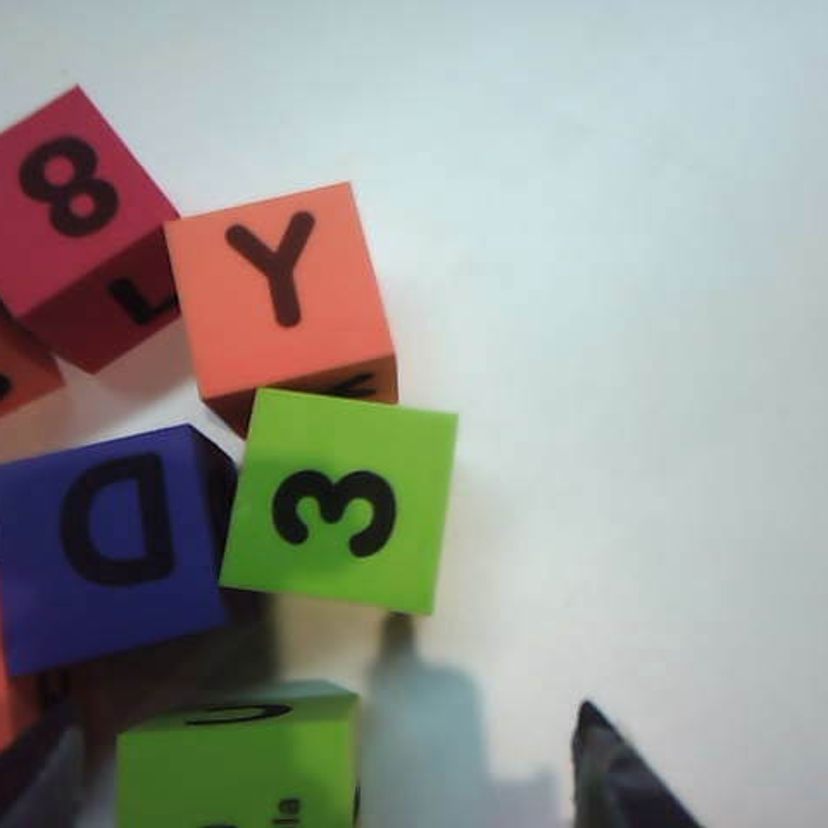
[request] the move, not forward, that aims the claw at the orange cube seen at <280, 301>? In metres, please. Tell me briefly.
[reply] It needs 0.024 m to the left and 0.007 m up.
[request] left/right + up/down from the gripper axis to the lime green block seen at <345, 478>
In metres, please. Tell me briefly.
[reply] Shift 0.006 m to the left and 0.027 m down.
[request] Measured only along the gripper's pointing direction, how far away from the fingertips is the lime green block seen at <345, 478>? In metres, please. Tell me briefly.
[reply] Around 0.095 m forward.
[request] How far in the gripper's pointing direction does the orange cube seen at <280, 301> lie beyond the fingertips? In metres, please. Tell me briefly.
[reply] Close to 0.126 m.
